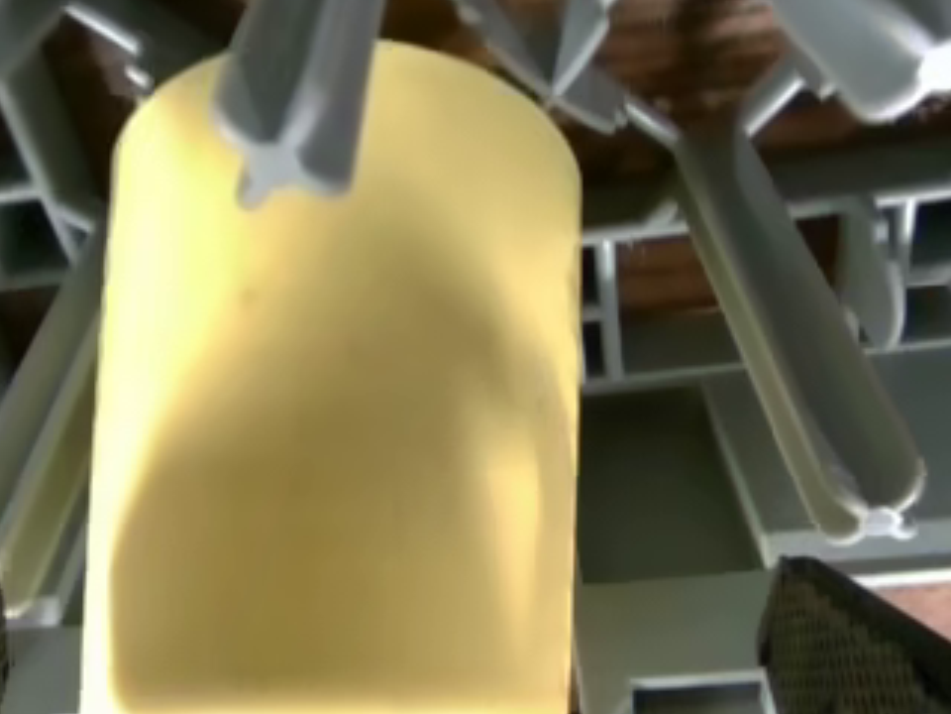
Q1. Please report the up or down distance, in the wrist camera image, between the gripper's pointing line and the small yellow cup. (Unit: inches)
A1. Up: 0.2 inches

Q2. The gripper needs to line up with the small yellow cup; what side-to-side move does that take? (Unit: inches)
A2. Left: 0.2 inches

